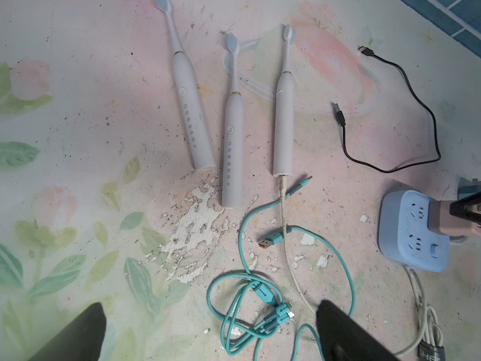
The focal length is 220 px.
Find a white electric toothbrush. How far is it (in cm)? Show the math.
Position in the image: (284, 95)
Opposite edges: (282, 175), (288, 24)
Span in the image = √((288 − 282)² + (175 − 24)²) = 151 px
Physical span ≈ 20.8 cm
Distance = focal length × physical span ÷ span in the image = 220 × 20.8 ÷ 151 = 30.3 cm
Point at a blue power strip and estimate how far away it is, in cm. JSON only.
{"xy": [410, 245], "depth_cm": 29.1}
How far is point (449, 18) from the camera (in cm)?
41.8
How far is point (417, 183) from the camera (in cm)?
35.0
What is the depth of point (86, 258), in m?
0.222
